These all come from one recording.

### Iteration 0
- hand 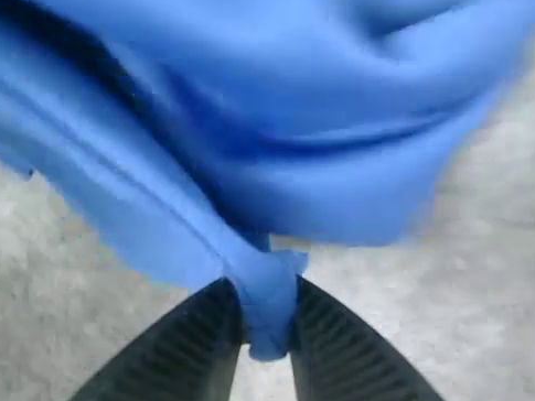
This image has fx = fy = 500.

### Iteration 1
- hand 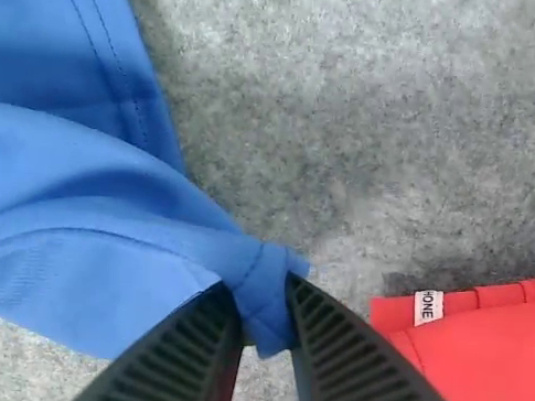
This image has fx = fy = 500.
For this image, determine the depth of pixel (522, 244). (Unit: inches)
7.9in
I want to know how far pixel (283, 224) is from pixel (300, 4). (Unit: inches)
3.3in
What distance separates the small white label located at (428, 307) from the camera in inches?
7.0in
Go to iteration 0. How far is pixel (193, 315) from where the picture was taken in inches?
4.5in
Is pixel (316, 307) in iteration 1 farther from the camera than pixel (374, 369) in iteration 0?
yep
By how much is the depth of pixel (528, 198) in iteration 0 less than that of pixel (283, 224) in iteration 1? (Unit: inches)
1.6in
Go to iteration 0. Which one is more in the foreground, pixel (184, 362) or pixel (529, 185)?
pixel (184, 362)
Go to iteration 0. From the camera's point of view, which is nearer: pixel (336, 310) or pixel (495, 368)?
pixel (336, 310)
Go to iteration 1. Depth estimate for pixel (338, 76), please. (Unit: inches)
7.2in
